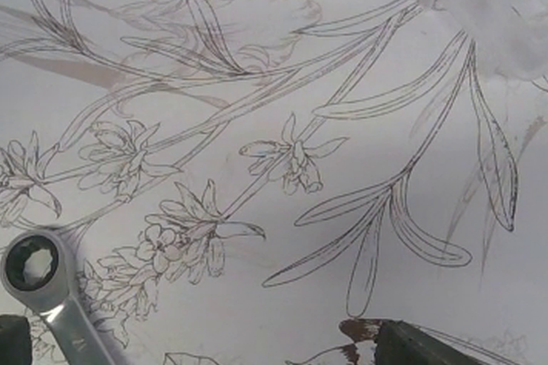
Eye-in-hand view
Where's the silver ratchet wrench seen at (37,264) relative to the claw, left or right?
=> left
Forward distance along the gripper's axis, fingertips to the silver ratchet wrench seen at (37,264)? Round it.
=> approx. 4in
